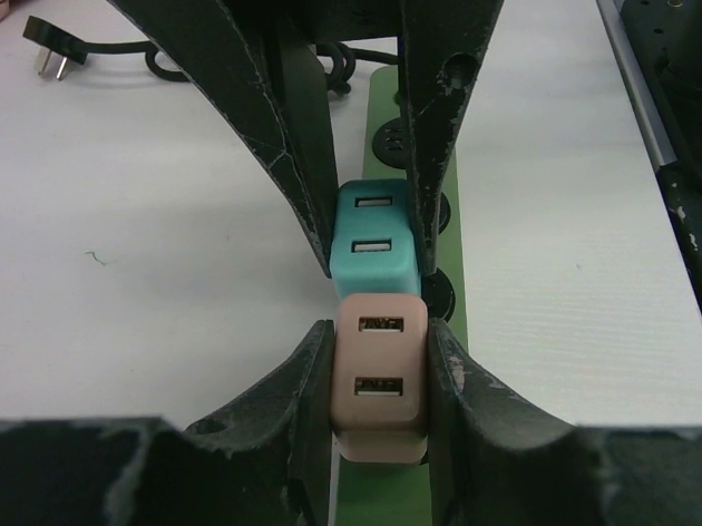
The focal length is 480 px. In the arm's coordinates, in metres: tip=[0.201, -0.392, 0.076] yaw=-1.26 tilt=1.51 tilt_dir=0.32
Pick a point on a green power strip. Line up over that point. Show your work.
Green power strip: pixel (382, 507)
Spot straight below the gripper: (382, 329)
Offset right in the image ≈ -0.004 m
Offset up in the image ≈ -0.045 m
Image right, in the arm's axes = (cos(yaw), sin(yaw)) = (cos(-1.26), sin(-1.26)) = (0.306, -0.952)
Image up, in the arm's axes = (-sin(yaw), cos(yaw)) = (0.952, 0.306)
Move = offset right * image right + offset up * image up = -0.004 * (0.306, -0.952) + (-0.045) * (0.952, 0.306) = (-0.044, -0.010) m
New position = tip + move = (0.201, -0.392) + (-0.044, -0.010) = (0.157, -0.402) m
Length of the move = sqrt((-0.044)^2 + (-0.010)^2) = 0.045 m
Lined up before the move (within 0.02 m)? 0.045 >= 0.02, so no
